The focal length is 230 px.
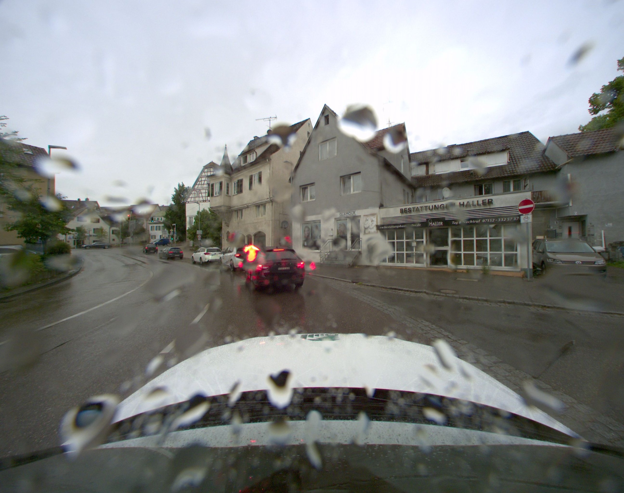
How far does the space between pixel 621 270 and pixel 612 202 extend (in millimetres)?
6957

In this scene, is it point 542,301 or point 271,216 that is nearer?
point 542,301

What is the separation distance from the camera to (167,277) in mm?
12136

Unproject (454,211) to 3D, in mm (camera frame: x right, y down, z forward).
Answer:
(7203, -1724, 12210)

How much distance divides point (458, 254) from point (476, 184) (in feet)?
39.0

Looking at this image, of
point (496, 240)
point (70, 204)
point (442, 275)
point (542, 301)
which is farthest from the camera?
point (70, 204)

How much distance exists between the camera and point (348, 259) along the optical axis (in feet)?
47.8

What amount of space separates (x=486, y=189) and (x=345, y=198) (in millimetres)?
16143

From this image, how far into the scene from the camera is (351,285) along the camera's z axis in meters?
8.51

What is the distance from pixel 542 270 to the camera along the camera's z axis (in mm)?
10848

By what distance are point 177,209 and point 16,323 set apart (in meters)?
69.4

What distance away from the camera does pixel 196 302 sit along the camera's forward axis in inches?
258

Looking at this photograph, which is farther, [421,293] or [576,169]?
[576,169]

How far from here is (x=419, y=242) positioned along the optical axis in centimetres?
1355

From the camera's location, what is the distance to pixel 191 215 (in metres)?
53.0

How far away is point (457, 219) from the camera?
37.7ft

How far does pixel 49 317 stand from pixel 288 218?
18189 mm

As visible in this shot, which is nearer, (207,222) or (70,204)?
(70,204)

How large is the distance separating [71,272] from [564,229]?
1331 inches

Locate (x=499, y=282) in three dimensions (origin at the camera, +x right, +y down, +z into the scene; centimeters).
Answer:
(676, 137, 862)

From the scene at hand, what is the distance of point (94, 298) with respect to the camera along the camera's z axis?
24.9ft

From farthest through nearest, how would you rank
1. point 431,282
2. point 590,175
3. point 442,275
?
point 590,175 > point 442,275 > point 431,282

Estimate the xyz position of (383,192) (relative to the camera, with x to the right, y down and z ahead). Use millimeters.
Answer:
(4398, -3427, 15353)
